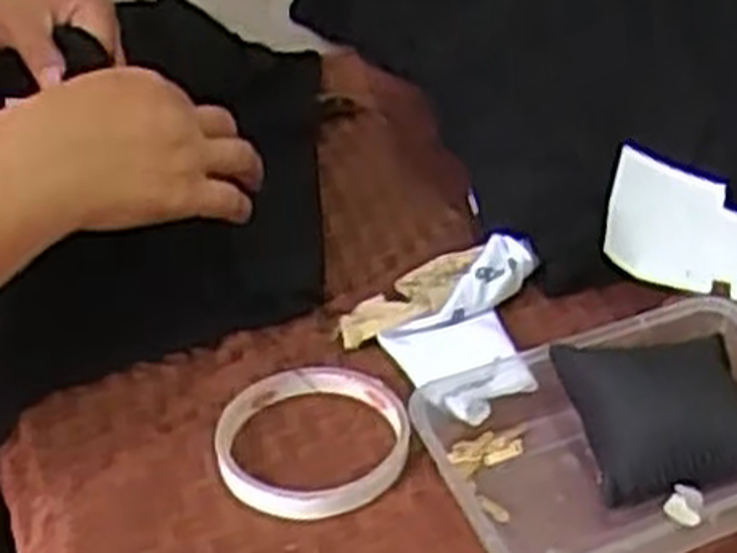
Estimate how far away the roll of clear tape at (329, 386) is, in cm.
54.5
